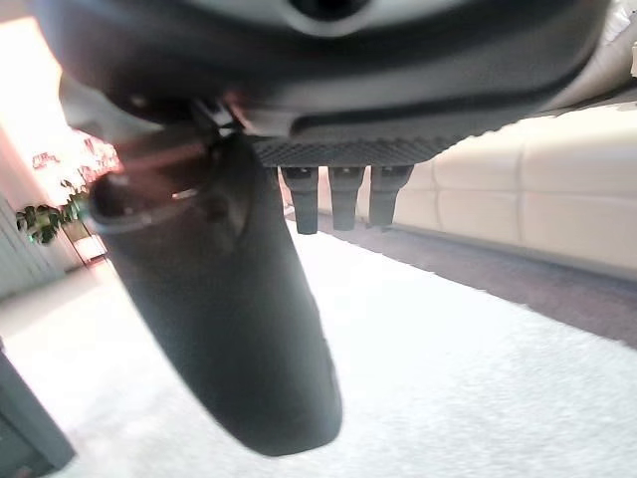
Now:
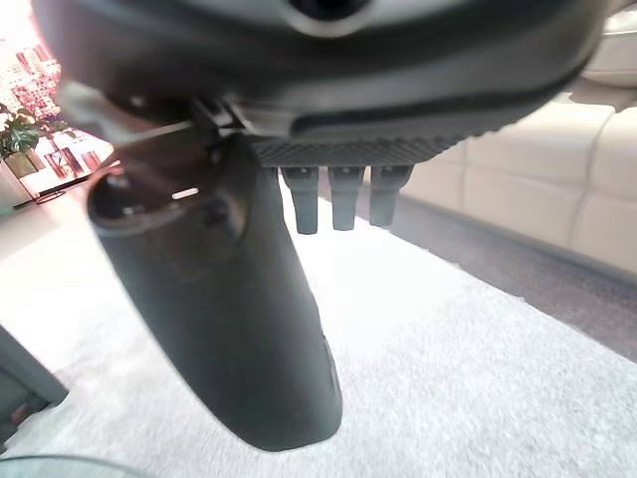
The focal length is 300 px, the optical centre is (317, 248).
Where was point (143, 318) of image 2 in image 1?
on the gripper
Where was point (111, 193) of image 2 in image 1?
on the gripper
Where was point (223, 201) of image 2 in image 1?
on the gripper
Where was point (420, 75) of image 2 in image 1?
on the gripper
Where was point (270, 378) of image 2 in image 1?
on the gripper
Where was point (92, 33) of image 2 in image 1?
on the gripper
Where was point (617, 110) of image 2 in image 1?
out of view
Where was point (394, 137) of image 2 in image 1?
on the gripper
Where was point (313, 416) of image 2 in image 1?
on the gripper
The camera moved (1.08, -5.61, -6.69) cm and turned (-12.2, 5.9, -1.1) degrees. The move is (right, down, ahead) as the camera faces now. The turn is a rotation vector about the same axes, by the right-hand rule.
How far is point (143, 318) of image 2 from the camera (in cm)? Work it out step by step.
Same point in image 1: it moves with the camera, so can't triangulate
Depth by eye ≈ 6.2 cm
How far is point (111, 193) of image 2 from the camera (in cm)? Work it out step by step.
Same point in image 1: it moves with the camera, so can't triangulate
Depth by eye ≈ 5.3 cm
